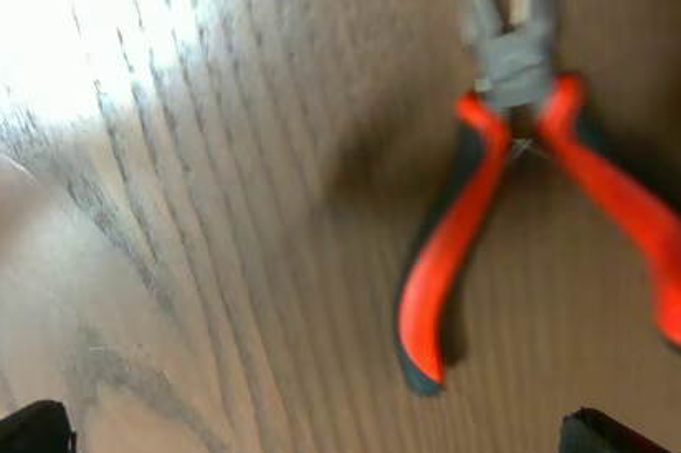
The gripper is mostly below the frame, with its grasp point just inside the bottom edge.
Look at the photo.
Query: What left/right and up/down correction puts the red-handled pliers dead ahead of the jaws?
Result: 4.3 centimetres to the right and 5.4 centimetres up should do it.
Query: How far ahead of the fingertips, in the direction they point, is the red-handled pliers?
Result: I'd say 4.5 centimetres.
